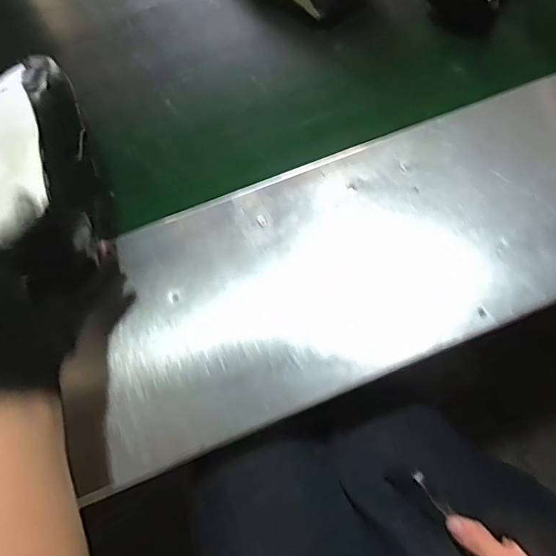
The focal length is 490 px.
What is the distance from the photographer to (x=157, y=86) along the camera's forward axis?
2.016ft

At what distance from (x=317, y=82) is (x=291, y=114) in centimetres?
5.3

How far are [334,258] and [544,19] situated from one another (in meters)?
1.00

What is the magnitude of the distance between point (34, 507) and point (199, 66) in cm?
49.3

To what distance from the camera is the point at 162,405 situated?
18.27 inches

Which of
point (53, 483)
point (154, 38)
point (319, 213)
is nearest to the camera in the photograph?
point (53, 483)

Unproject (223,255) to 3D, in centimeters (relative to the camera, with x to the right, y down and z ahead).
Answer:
(-5.1, -2.6, 49.8)

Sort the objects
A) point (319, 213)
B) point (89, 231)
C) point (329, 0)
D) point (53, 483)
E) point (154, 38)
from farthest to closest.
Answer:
point (154, 38)
point (329, 0)
point (319, 213)
point (89, 231)
point (53, 483)

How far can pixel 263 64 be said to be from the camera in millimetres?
589

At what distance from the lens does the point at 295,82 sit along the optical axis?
0.58m

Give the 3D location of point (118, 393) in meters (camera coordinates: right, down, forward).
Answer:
(-0.136, 0.095, 0.476)

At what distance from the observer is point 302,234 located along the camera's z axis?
491mm

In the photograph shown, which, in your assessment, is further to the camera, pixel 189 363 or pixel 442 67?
pixel 442 67

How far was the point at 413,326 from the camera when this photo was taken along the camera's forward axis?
0.45 m

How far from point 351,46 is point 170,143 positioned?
255 mm

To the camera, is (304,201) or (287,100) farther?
(287,100)

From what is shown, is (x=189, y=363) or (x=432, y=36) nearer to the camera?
(x=189, y=363)

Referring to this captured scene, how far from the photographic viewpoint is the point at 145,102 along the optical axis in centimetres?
60.4

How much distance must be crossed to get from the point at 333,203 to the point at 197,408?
22.6 cm

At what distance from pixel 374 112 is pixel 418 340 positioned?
322 mm

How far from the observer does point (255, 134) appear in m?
0.59

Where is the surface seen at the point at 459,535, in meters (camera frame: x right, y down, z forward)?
(0.159, 0.217, 0.437)

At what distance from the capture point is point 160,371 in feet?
1.55
